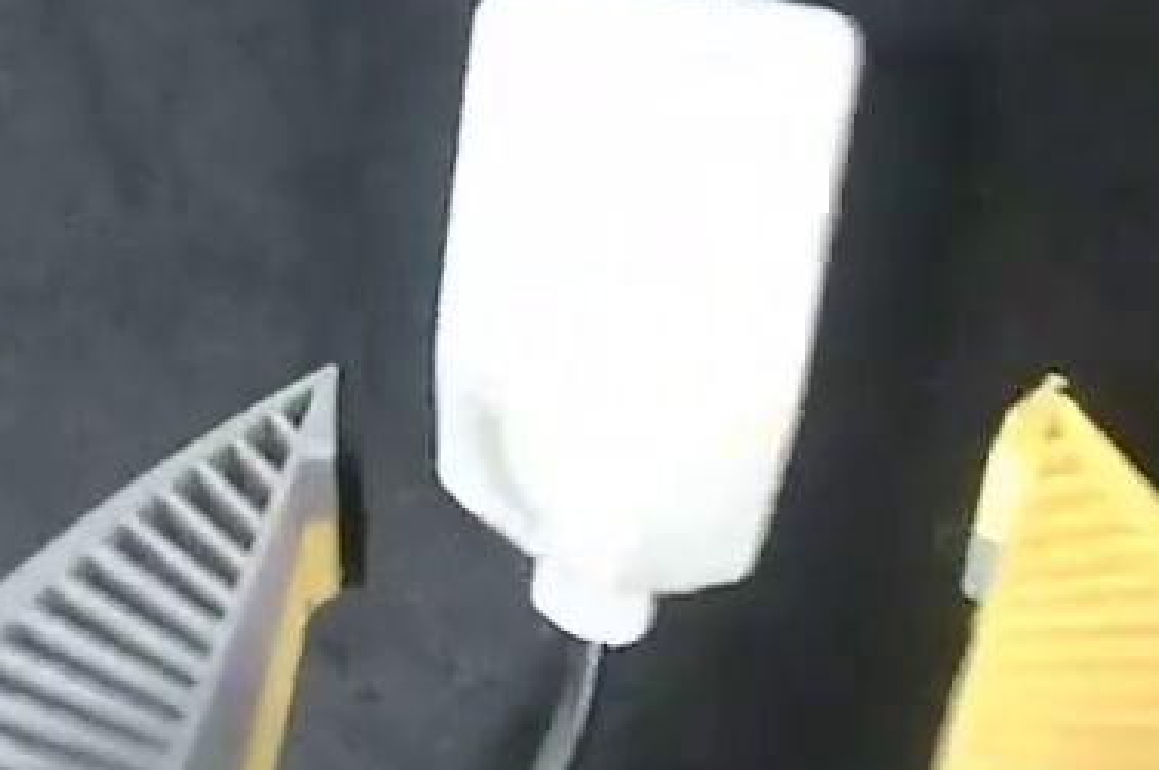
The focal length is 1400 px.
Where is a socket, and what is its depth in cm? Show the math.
Location: (645, 247)
Endpoints: (437, 452), (773, 495)
Span in the image = √((773 − 437)² + (495 − 452)²) = 339 px
True span ≈ 2.9 cm
Depth = focal length × true span / span in the image = 1400 × 2.9 / 339 = 12.0 cm
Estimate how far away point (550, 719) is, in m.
0.14
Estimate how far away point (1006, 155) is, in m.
0.13
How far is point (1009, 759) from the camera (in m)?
0.08
